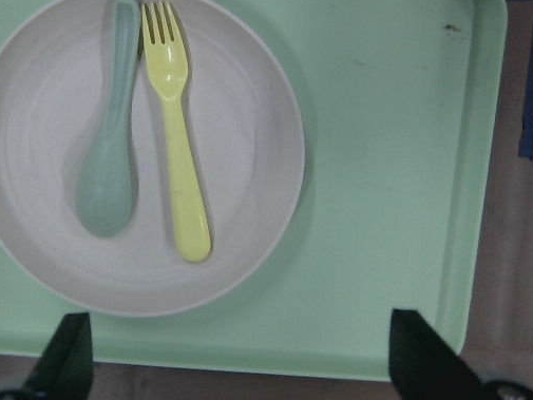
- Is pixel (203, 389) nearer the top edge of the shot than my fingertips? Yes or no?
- No.
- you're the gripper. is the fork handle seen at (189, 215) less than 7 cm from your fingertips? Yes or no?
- No.
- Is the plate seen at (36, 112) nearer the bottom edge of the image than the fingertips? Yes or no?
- No.
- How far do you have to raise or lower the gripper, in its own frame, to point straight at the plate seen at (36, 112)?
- Just 6.6 cm up.
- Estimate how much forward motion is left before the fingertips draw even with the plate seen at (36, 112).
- 15.9 cm.
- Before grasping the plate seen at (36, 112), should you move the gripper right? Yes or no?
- No.
